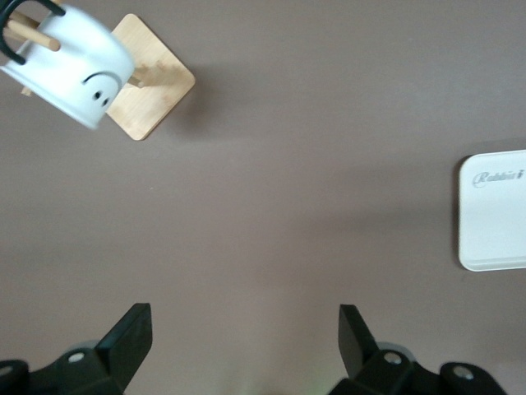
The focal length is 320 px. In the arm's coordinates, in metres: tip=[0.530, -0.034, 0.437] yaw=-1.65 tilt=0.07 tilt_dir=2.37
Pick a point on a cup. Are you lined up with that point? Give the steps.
Cup: pixel (70, 69)
Spot straight below the gripper: (271, 200)
Error right in the picture: about -0.174 m
Error up in the picture: about 0.167 m
Picture right, in the arm's axes = (cos(yaw), sin(yaw)) = (cos(-1.65), sin(-1.65)) = (-0.079, -0.997)
Picture up, in the arm's axes = (-sin(yaw), cos(yaw)) = (0.997, -0.079)
Move = error right * picture right + error up * picture up = -0.174 * (-0.079, -0.997) + 0.167 * (0.997, -0.079) = (0.180, 0.160) m
Goal = tip + move = (0.530, -0.034) + (0.180, 0.160) = (0.710, 0.126) m
Distance to move = sqrt(0.180^2 + 0.160^2) = 0.241 m
Lined up (within 0.02 m)? 0.241 >= 0.02, so no
